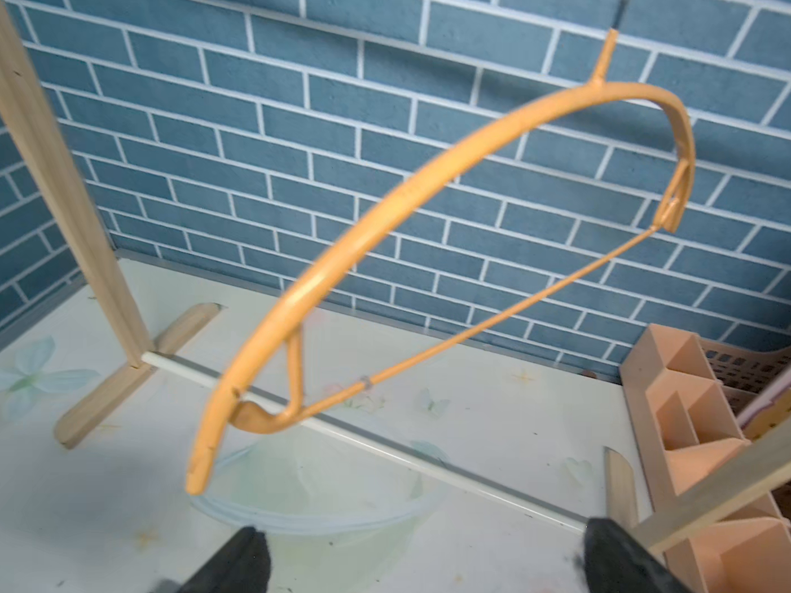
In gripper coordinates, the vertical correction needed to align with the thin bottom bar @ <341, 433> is 9.2 inches down.
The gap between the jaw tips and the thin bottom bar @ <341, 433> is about 15.3 inches.
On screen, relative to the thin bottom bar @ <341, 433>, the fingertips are lower.
